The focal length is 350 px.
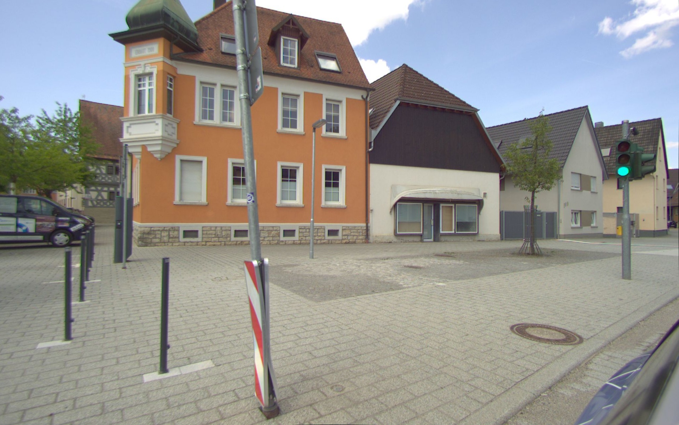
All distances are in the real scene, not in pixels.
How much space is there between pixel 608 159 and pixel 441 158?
76.5ft

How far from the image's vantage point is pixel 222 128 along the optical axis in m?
15.5

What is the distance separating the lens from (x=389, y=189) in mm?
18390

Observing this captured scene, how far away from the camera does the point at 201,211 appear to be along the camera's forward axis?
1508 cm

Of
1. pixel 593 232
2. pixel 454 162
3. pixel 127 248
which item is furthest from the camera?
pixel 593 232

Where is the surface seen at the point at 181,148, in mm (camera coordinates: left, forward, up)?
(6499, 14849, 2429)

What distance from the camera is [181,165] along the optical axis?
15.0 m

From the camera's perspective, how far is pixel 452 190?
1892 cm

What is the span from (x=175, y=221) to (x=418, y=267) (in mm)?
10510

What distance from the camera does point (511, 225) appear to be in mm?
21946

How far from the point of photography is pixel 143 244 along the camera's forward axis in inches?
559

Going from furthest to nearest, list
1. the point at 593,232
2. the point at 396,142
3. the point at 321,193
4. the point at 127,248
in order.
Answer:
the point at 593,232 > the point at 396,142 > the point at 321,193 > the point at 127,248

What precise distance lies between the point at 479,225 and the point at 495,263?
11598 millimetres

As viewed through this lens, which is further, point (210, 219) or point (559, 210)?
point (559, 210)

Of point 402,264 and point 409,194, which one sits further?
point 409,194

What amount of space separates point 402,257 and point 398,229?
700 centimetres

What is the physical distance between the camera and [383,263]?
9.94 metres

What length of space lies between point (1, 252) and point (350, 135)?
14407 millimetres

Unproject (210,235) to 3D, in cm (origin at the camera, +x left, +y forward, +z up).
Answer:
(537, 1514, -111)

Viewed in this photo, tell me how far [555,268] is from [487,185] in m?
12.3

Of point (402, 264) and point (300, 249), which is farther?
point (300, 249)

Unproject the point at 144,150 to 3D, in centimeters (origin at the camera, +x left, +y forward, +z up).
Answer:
(779, 1431, 227)

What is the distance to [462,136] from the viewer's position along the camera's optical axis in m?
20.2
